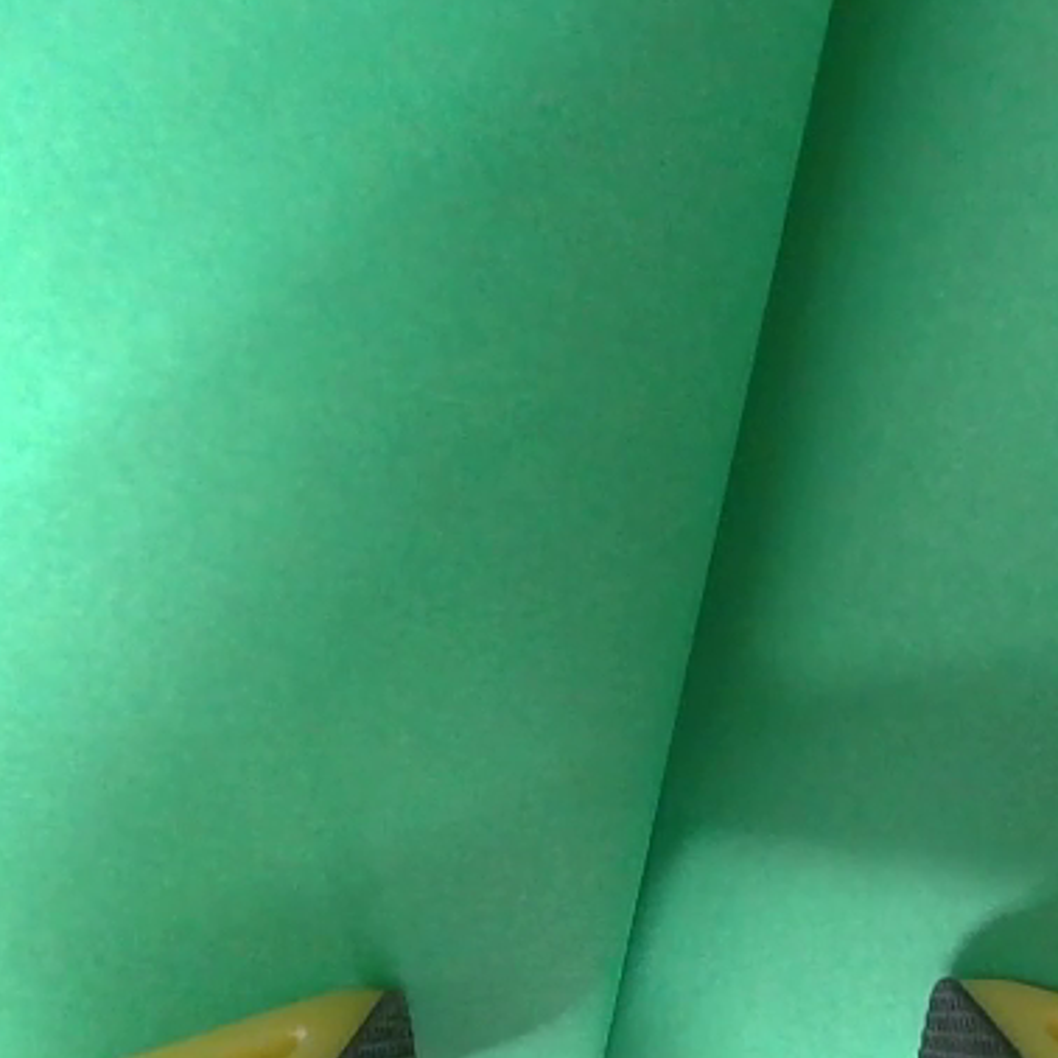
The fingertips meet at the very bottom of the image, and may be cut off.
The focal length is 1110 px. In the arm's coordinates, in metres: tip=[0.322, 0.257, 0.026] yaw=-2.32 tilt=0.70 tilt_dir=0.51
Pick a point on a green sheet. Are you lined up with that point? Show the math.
Green sheet: at (317, 300)
Where the gripper would land, going straight down: (737, 990)
Error right in the picture: about -0.009 m
Error up in the picture: about 0.060 m
Picture right, in the arm's axes = (cos(yaw), sin(yaw)) = (cos(-2.32), sin(-2.32)) = (-0.681, -0.732)
Picture up, in the arm's axes = (-sin(yaw), cos(yaw)) = (0.732, -0.681)
Move = error right * picture right + error up * picture up = -0.009 * (-0.681, -0.732) + 0.060 * (0.732, -0.681) = (0.050, -0.034) m
Target = tip + move = (0.322, 0.257) + (0.050, -0.034) = (0.372, 0.223) m
Distance to move = sqrt(0.050^2 + (-0.034)^2) = 0.060 m
Lined up (within 0.02 m)? 0.060 >= 0.02, so no
